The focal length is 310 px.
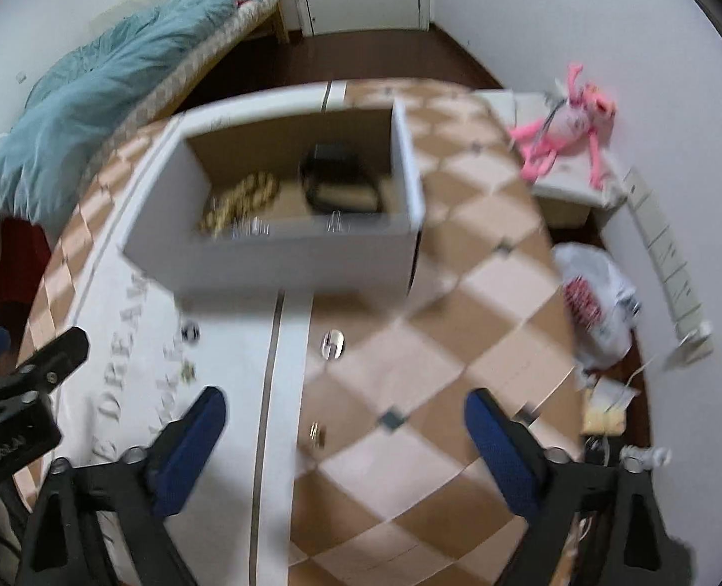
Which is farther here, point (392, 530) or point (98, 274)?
point (98, 274)

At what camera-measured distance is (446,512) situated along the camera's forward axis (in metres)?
0.135

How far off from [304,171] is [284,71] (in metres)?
1.593

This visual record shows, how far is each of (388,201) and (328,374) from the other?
0.135 metres

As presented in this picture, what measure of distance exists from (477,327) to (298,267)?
0.114 m

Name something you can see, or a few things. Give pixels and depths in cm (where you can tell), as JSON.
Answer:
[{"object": "wooden bead bracelet", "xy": [247, 195]}, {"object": "black band", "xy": [339, 180]}, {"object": "dark ring", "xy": [190, 333]}, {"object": "silver ring", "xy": [332, 345]}, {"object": "pink plush toy", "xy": [567, 120], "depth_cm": 54.1}, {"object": "white cardboard box", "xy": [287, 260], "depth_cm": 16.4}]

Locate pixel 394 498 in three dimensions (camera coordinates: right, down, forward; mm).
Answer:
(20, 112, 142)

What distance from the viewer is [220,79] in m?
1.385

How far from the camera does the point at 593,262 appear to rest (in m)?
0.538

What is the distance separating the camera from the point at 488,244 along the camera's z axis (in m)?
0.211

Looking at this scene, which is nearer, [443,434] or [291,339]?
[443,434]

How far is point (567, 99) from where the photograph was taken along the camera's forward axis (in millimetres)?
529

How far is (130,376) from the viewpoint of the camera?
0.180 metres

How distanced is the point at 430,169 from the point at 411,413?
0.650 feet

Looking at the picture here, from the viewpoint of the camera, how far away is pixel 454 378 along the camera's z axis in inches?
6.74

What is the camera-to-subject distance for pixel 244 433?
0.162 m

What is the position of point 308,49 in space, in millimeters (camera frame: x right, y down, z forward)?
(-305, -1556, 1487)
